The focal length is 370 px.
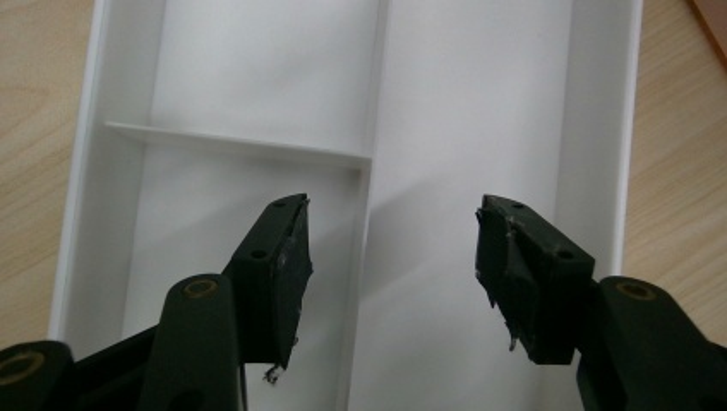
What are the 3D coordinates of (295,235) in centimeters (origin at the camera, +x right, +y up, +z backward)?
(-1.5, -0.7, -8.4)

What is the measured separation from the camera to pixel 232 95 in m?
0.133

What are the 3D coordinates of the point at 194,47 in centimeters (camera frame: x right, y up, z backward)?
(-6.0, 5.7, -13.2)

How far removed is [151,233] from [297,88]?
7.3 cm

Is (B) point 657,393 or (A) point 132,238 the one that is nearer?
(B) point 657,393

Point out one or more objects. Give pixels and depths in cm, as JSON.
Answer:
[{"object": "white divided tray", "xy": [480, 112], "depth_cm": 14.5}]

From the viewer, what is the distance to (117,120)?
0.374ft

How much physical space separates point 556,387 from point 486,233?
8.7 cm

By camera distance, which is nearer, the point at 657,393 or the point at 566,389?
the point at 657,393

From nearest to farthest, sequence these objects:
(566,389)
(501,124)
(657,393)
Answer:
(657,393) < (566,389) < (501,124)

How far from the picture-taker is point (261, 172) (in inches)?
5.34

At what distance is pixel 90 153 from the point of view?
0.340ft

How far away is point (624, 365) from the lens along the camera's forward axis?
5.5 cm

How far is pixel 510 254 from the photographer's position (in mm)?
82

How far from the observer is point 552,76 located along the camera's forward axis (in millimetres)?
148

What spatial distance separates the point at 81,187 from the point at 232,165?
45 mm

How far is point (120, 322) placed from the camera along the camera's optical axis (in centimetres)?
12.8

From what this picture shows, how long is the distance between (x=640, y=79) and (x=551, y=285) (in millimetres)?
132
